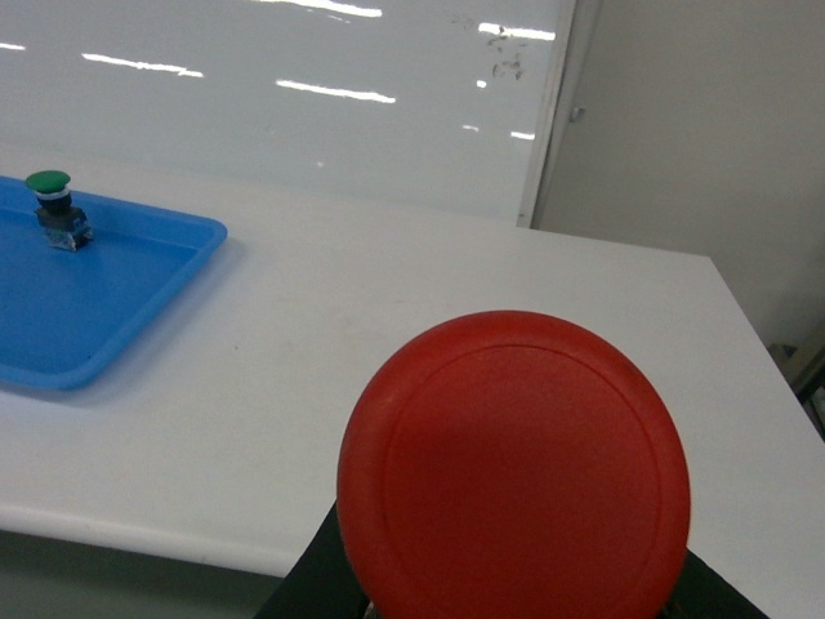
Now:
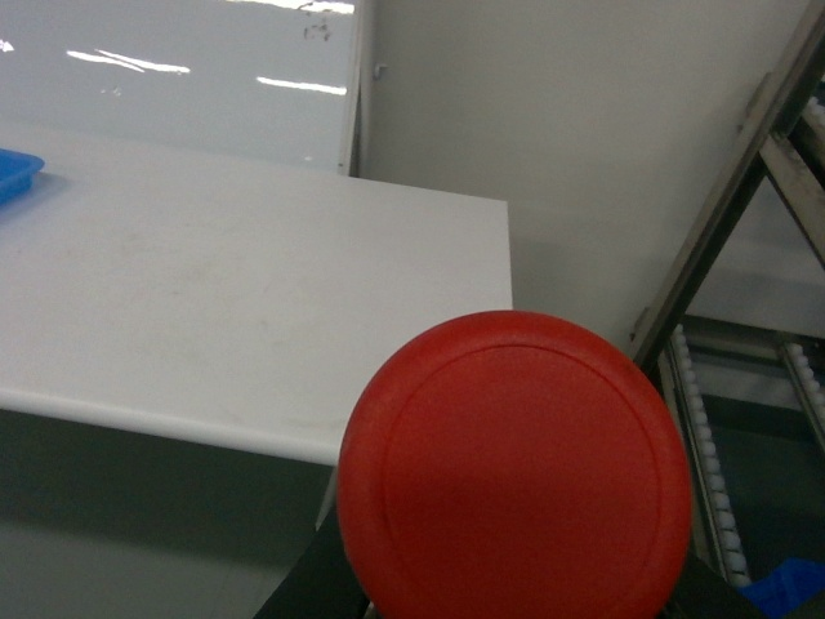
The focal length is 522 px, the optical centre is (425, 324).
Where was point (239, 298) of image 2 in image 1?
hidden
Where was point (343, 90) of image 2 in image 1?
[531, 135]
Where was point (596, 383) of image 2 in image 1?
on the gripper
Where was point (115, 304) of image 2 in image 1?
hidden
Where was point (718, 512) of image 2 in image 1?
out of view
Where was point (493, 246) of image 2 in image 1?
[723, 314]
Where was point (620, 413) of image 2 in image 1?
on the gripper
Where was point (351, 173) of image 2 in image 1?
[531, 225]
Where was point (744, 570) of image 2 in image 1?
out of view
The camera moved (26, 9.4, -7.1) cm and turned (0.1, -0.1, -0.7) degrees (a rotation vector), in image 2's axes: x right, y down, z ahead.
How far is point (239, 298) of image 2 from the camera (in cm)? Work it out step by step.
Same point in image 1: hidden, so can't triangulate
Depth by eye ≈ 52.4 cm
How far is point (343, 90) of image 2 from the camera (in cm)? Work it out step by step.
Same point in image 1: (531, 135)
Lens distortion: small
Without the rotation = (531, 135) rotated by (-0.1, 0.1, 0.7) degrees = (534, 137)
Shift in x = 534 − 343 = 191 px
Pixels from centre = 534 − 425 = 109 px
Depth = (focal length × move right − pixels from centre × move ahead) / shift = (522 × 26 − 109 × (-7.1)) / 191 = (13572 − (-773.9)) / 191 = 14345.9 / 191 = 75.1 cm
